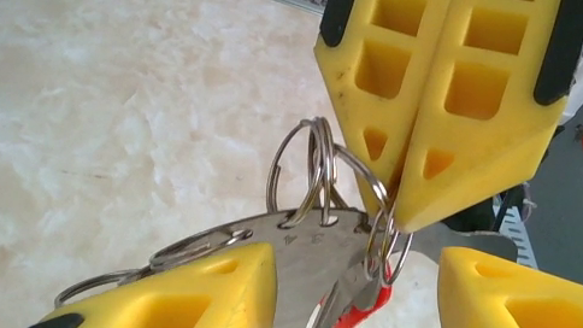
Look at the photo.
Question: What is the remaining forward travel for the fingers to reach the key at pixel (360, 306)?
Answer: 0.8 cm or so.

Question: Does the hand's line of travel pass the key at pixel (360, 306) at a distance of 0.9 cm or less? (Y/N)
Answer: N.

